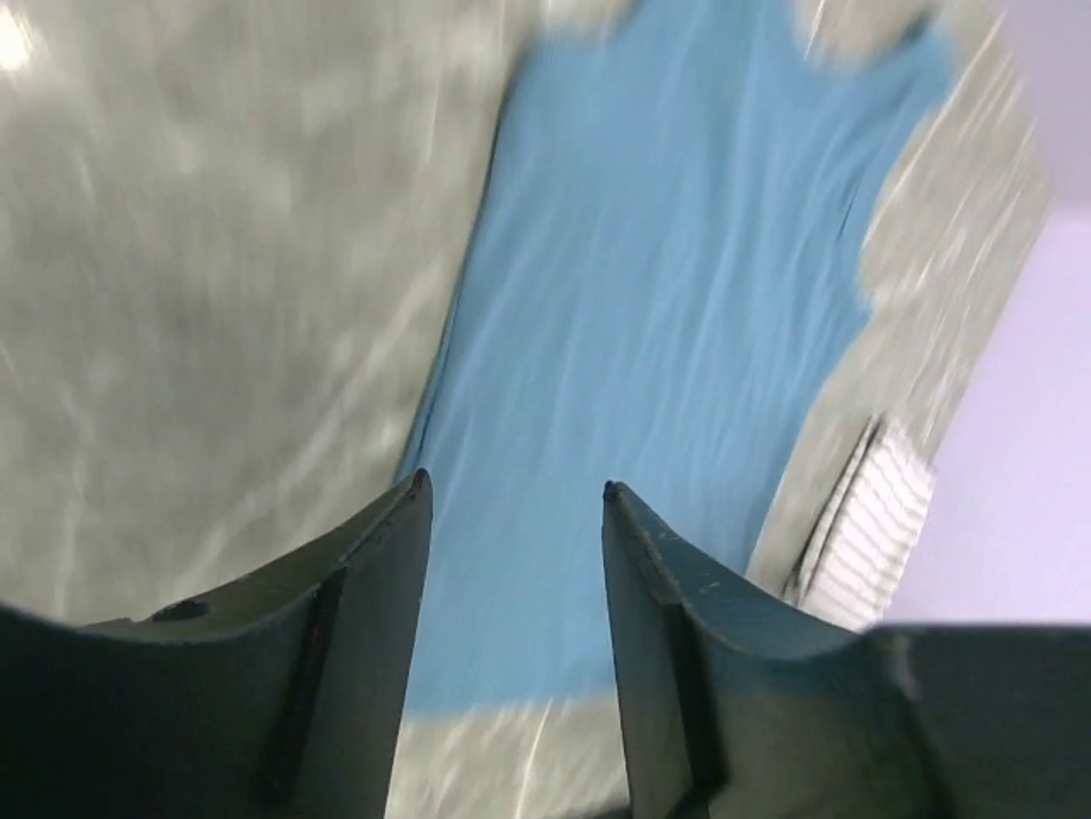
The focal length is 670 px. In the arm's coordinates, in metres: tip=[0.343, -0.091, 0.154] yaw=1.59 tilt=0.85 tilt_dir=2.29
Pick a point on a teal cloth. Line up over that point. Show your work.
Teal cloth: pixel (657, 311)
Spot straight below the gripper: (282, 352)
Gap right in the image: about 0.209 m
Gap up in the image: about -0.013 m (measured parallel to the ground, though from here the point appears above the landing spot)
Image right, in the arm's axes = (cos(yaw), sin(yaw)) = (cos(1.59), sin(1.59)) = (-0.019, 1.000)
Image up, in the arm's axes = (-sin(yaw), cos(yaw)) = (-1.000, -0.019)
Move = gap right * image right + gap up * image up = 0.209 * (-0.019, 1.000) + (-0.013) * (-1.000, -0.019) = (0.009, 0.209) m
Target = tip + move = (0.343, -0.091) + (0.009, 0.209) = (0.352, 0.118) m
Distance to move = sqrt(0.009^2 + 0.209^2) = 0.209 m
Lined up before moving (within 0.02 m)? 0.209 >= 0.02, so no
